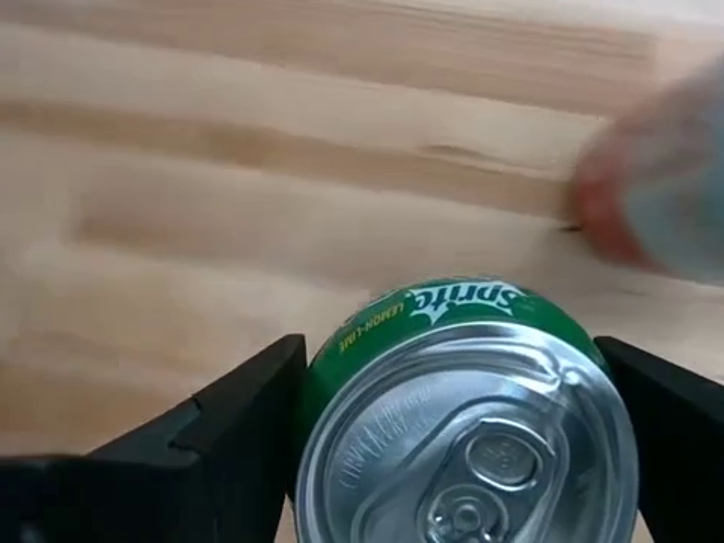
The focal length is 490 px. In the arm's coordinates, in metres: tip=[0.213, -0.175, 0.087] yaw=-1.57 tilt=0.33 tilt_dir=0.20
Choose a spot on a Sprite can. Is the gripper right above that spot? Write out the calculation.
Sprite can: at (468, 432)
Where the gripper would land: (462, 354)
Error right in the picture ≈ 0.000 m
Error up in the picture ≈ -0.006 m
Picture right, in the arm's axes = (cos(yaw), sin(yaw)) = (cos(-1.57), sin(-1.57)) = (0.001, -1.000)
Picture up, in the arm's axes = (-sin(yaw), cos(yaw)) = (1.000, 0.001)
Move = error right × picture right + error up × picture up = 0.000 × (0.001, -1.000) + (-0.006) × (1.000, 0.001) = (-0.006, 0.000) m
Target = tip + move = (0.213, -0.175) + (-0.006, 0.000) = (0.207, -0.175) m
Length of the move = √((-0.006)² + 0.000²) = 0.006 m
Lined up (within 0.02 m)? 0.006 < 0.02, so yes
